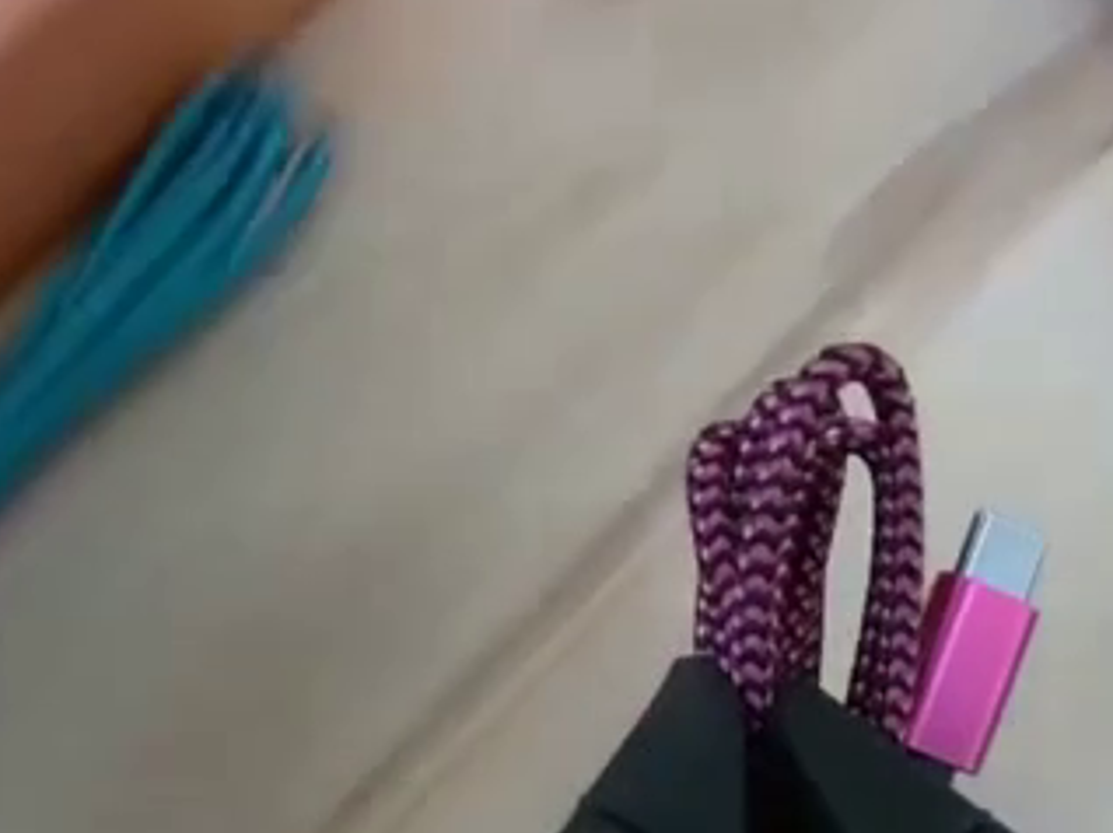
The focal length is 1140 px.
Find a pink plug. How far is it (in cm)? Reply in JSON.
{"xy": [967, 642], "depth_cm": 11.0}
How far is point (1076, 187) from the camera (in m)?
0.192
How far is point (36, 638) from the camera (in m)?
0.159
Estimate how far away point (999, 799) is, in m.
0.168
